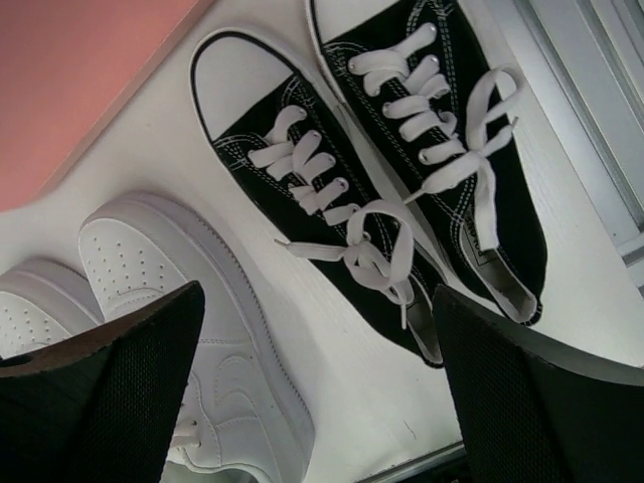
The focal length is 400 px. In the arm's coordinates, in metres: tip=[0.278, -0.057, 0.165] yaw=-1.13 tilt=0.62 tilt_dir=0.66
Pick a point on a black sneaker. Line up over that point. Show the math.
Black sneaker: at (404, 60)
Going straight down, the gripper lands at: (341, 234)
Offset right in the picture ≈ 0.031 m
Offset up in the picture ≈ 0.095 m
Picture right, in the arm's axes = (cos(yaw), sin(yaw)) = (cos(-1.13), sin(-1.13)) = (0.427, -0.904)
Picture up, in the arm's axes = (-sin(yaw), cos(yaw)) = (0.904, 0.427)
Move = offset right × picture right + offset up × picture up = 0.031 × (0.427, -0.904) + 0.095 × (0.904, 0.427) = (0.099, 0.013) m
New position = tip + move = (0.278, -0.057) + (0.099, 0.013) = (0.377, -0.044) m
Distance to move = √(0.099² + 0.013²) = 0.100 m
Already lined up (within 0.02 m)? 0.100 ≥ 0.02, so no
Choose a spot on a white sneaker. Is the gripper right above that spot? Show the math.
White sneaker: at (245, 420)
Going straight down, the gripper lands at: (341, 234)
Offset right in the picture ≈ -0.065 m
Offset up in the picture ≈ -0.135 m
Picture right, in the arm's axes = (cos(yaw), sin(yaw)) = (cos(-1.13), sin(-1.13)) = (0.427, -0.904)
Picture up, in the arm's axes = (-sin(yaw), cos(yaw)) = (0.904, 0.427)
Move = offset right × picture right + offset up × picture up = -0.065 × (0.427, -0.904) + (-0.135) × (0.904, 0.427) = (-0.150, 0.001) m
New position = tip + move = (0.278, -0.057) + (-0.150, 0.001) = (0.128, -0.056) m
Distance to move = √((-0.150)² + 0.001²) = 0.150 m
Lined up (within 0.02 m)? 0.150 ≥ 0.02, so no
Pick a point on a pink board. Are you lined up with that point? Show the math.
Pink board: at (74, 55)
Going straight down, the gripper lands at: (341, 234)
Offset right in the picture ≈ -0.183 m
Offset up in the picture ≈ 0.106 m
Picture right, in the arm's axes = (cos(yaw), sin(yaw)) = (cos(-1.13), sin(-1.13)) = (0.427, -0.904)
Picture up, in the arm's axes = (-sin(yaw), cos(yaw)) = (0.904, 0.427)
Move = offset right × picture right + offset up × picture up = -0.183 × (0.427, -0.904) + 0.106 × (0.904, 0.427) = (0.018, 0.211) m
New position = tip + move = (0.278, -0.057) + (0.018, 0.211) = (0.296, 0.154) m
Distance to move = √(0.018² + 0.211²) = 0.212 m
Lined up (within 0.02 m)? 0.212 ≥ 0.02, so no
